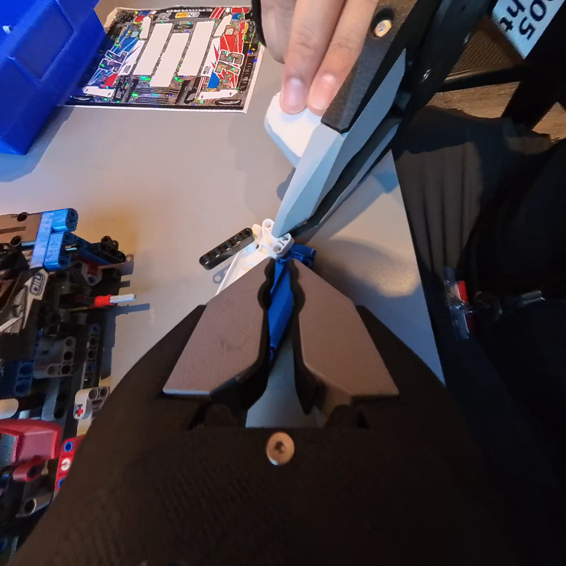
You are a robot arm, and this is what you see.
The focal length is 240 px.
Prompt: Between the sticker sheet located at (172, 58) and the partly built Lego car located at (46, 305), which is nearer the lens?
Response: partly built Lego car

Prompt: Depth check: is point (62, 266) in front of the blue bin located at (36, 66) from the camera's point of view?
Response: yes

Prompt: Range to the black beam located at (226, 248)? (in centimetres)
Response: 14.9

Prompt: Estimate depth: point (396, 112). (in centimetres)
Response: 14.4

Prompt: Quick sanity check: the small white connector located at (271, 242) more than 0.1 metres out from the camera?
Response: yes

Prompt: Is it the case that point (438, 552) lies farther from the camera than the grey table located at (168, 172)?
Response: no

